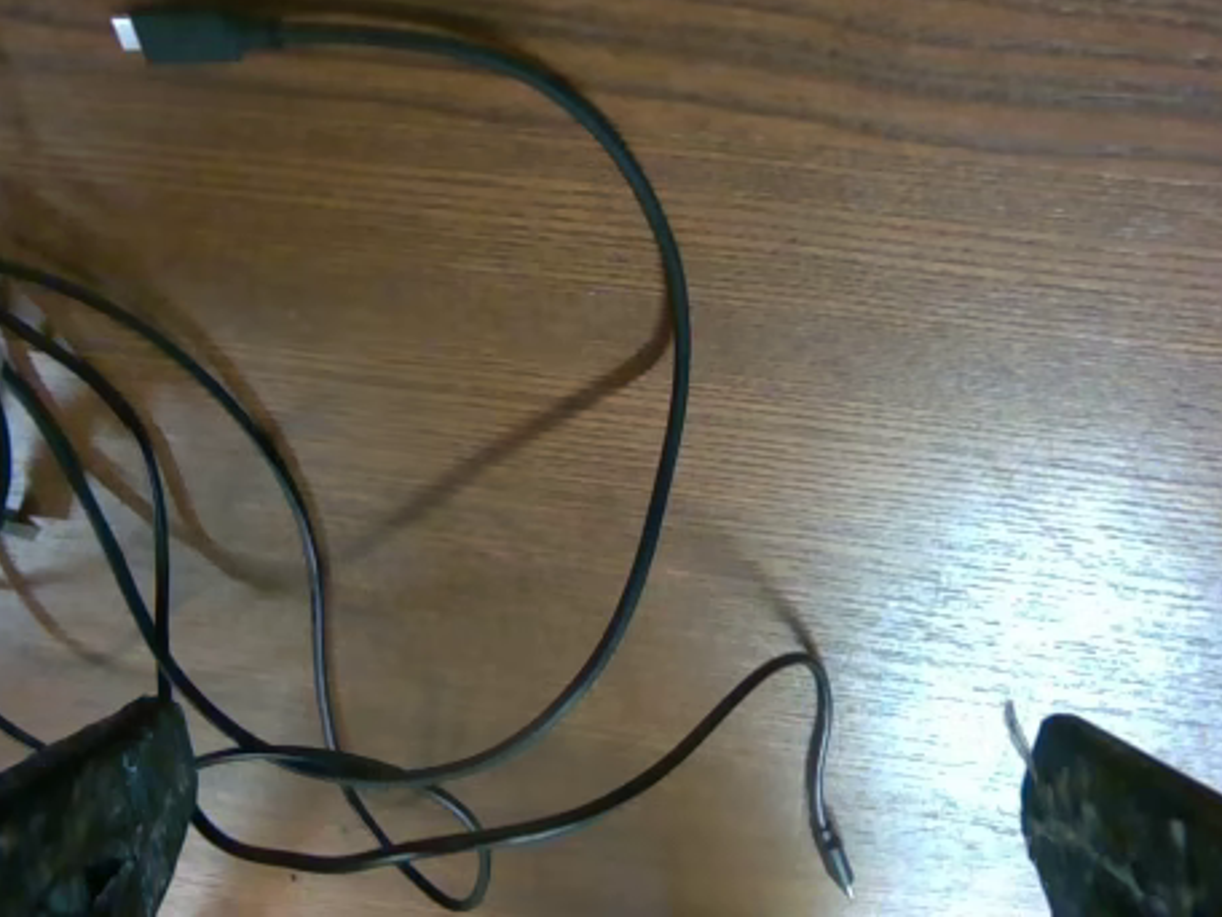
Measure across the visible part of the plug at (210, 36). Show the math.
True span ~ 3.9 cm
Opposite edges: (116, 36), (280, 36)
Span in the image = 280 - 116 = 164 px
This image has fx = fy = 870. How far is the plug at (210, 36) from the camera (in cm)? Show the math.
Depth = focal length * true span / span in the image = 870 * 3.9 / 164 = 20.7 cm
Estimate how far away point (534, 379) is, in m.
0.224
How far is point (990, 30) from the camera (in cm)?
18.4
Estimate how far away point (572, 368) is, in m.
0.222
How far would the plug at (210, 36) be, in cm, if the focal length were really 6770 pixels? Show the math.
Depth = focal length * true span / span in the image = 6770 * 3.9 / 164 = 161.0 cm
